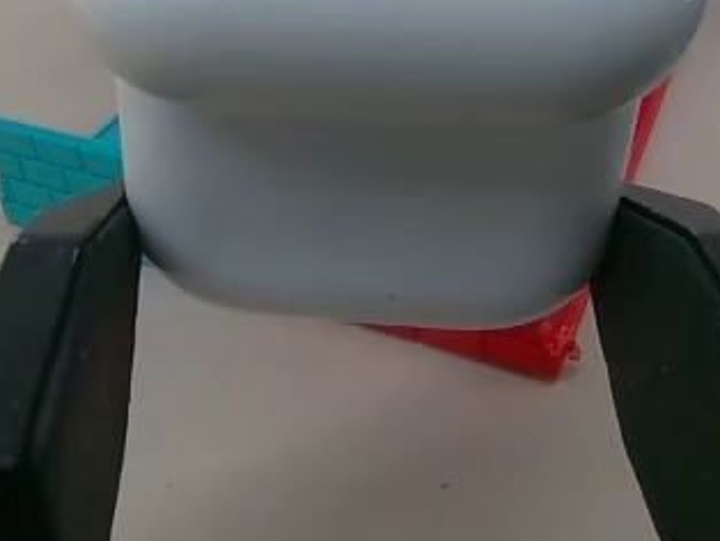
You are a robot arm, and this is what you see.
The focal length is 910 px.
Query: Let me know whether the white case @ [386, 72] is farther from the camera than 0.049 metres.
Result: yes
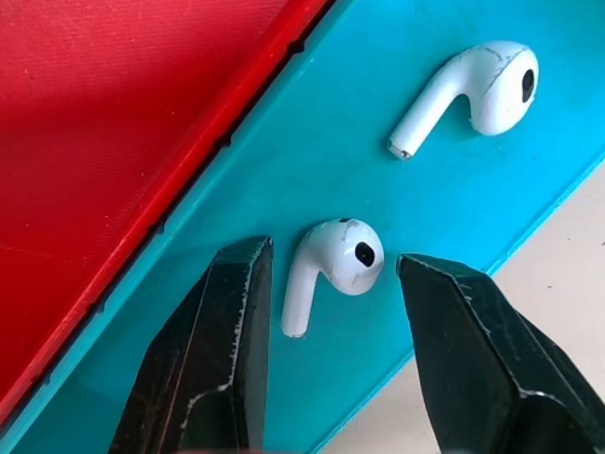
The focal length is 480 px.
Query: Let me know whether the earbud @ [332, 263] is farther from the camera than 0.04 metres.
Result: yes
